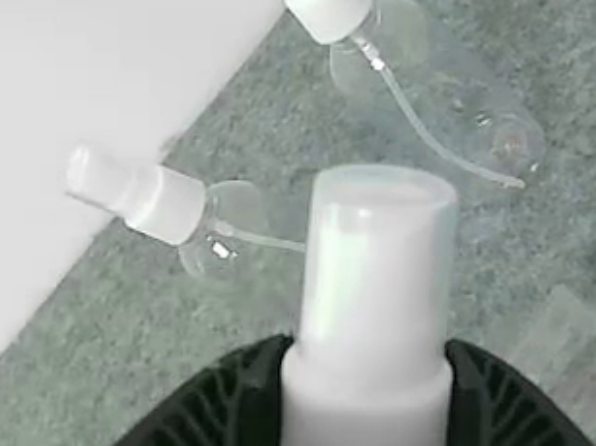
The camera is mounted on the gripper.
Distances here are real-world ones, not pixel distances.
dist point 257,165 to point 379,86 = 7.1 in.
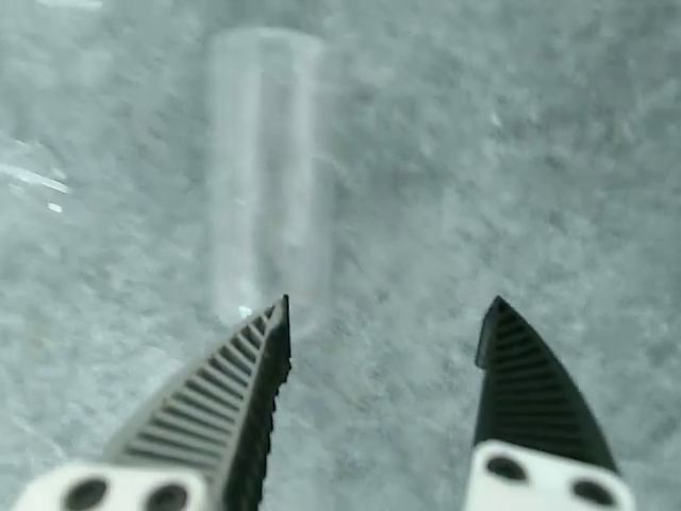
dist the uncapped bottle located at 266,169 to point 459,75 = 3.0 in.
